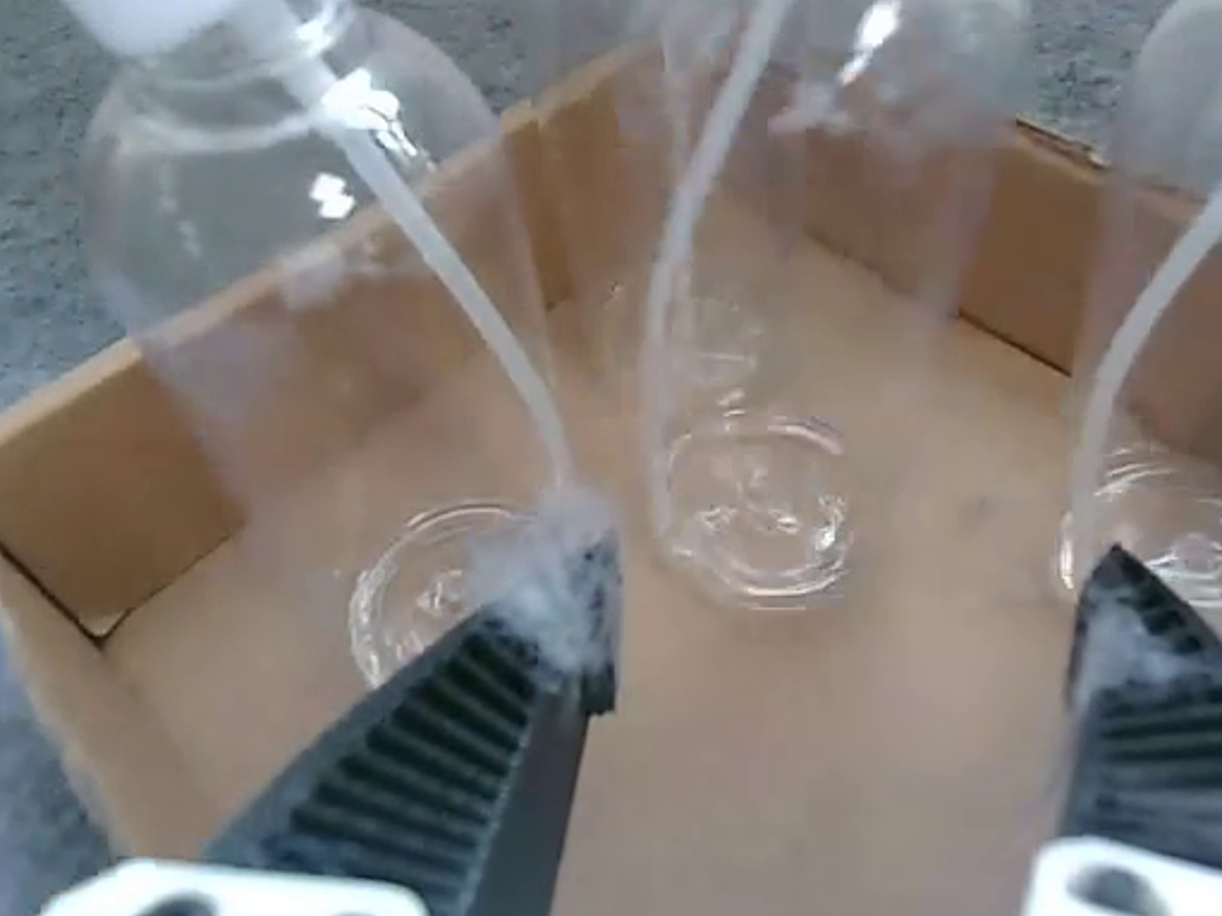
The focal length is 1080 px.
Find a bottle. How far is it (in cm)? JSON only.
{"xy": [309, 242], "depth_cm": 9.9}
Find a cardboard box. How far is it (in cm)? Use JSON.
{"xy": [821, 792], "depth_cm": 14.4}
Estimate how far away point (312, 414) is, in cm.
11.5
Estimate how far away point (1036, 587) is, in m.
0.16
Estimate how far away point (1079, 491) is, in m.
0.16
